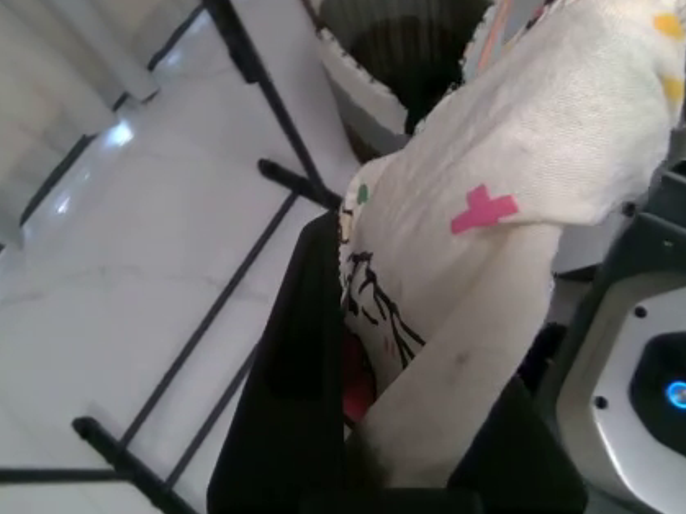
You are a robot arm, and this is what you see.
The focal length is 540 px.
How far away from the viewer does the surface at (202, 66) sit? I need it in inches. 58.6 inches
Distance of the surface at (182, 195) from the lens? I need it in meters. 1.334 meters
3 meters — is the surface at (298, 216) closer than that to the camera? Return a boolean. True
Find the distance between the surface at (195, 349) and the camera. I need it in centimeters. 116.4 centimeters
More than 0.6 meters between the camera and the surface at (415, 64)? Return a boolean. True
